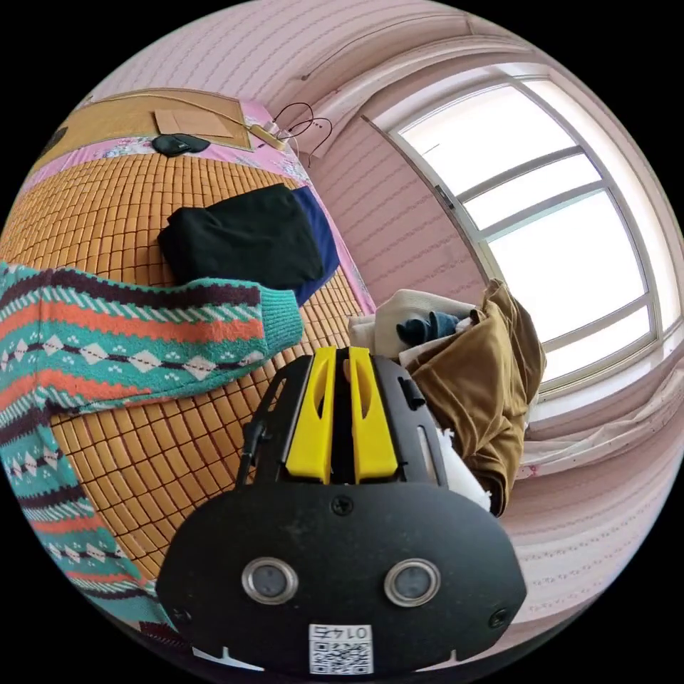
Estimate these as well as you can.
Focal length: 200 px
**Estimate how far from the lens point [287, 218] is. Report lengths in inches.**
Close to 14.3 in.

